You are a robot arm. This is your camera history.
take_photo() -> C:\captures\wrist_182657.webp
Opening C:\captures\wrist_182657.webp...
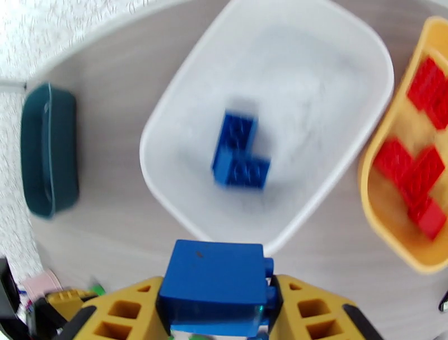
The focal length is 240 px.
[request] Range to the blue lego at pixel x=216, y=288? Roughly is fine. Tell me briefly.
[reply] 0.07 meters from the camera.
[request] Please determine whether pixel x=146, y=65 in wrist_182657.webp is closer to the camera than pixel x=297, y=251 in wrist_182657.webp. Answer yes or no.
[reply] no
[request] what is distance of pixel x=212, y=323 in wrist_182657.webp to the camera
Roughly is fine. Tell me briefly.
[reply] 0.07 meters, roughly.
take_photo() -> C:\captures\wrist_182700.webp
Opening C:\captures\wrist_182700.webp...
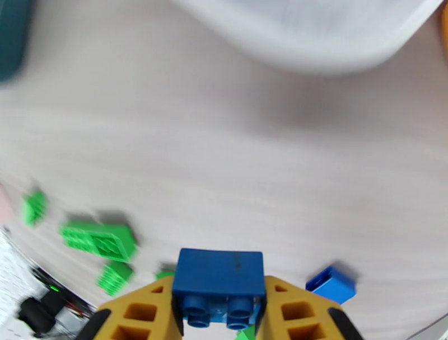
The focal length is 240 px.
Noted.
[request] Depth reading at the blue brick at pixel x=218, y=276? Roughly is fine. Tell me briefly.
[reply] I'd estimate 0.07 meters.
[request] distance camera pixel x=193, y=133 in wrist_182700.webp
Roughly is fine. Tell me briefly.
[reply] Pixel x=193, y=133 in wrist_182700.webp sits about 0.16 meters away.
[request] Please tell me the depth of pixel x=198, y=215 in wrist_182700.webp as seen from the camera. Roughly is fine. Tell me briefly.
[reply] Approximately 0.19 meters.
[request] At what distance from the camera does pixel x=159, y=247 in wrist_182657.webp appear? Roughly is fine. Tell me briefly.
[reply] The depth is 0.31 meters.
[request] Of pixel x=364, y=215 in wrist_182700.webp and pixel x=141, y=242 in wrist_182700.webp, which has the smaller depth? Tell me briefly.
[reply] The nearer one is pixel x=364, y=215 in wrist_182700.webp.
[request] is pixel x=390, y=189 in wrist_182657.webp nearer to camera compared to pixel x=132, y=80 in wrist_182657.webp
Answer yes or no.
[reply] yes
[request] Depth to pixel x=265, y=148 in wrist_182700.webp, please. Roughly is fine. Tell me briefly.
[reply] I'd say 0.15 meters.
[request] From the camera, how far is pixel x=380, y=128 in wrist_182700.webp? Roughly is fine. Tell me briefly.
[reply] Its depth is about 0.12 meters.
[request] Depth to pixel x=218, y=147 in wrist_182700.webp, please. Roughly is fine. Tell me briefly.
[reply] 0.16 meters, roughly.
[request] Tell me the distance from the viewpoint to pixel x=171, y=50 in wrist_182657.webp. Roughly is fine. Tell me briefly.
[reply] Approximately 0.27 meters.
